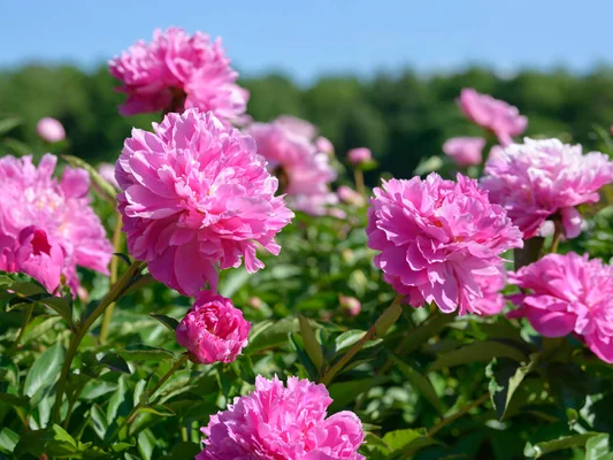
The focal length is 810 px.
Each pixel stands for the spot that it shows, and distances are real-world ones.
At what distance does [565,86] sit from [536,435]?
135ft

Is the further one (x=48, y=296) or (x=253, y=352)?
(x=253, y=352)

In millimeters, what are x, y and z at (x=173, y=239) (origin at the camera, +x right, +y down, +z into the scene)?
(-136, 10, 831)

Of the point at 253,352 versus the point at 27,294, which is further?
the point at 253,352

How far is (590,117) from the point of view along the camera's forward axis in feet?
119

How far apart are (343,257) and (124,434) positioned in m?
1.19

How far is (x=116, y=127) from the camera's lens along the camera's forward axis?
107 ft

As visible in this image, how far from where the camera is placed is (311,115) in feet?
141

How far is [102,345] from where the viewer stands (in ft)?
4.11

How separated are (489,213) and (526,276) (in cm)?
29

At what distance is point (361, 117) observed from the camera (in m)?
39.1

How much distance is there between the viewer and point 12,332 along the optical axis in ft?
4.71

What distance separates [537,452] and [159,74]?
2.59 ft

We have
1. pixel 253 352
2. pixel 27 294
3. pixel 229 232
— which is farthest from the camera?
pixel 253 352

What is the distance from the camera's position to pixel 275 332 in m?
1.18

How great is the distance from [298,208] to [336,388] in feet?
4.50

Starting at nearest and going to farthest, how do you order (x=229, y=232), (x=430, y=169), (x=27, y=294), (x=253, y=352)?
(x=229, y=232) → (x=27, y=294) → (x=253, y=352) → (x=430, y=169)

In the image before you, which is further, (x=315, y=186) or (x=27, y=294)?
(x=315, y=186)

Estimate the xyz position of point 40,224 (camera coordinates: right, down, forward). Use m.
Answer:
(-0.37, -0.01, 1.15)

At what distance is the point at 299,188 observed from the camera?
213cm

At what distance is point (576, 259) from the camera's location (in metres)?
1.13

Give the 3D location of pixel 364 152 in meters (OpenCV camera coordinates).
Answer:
(0.18, -0.25, 2.62)

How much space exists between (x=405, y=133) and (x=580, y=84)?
36.0 ft
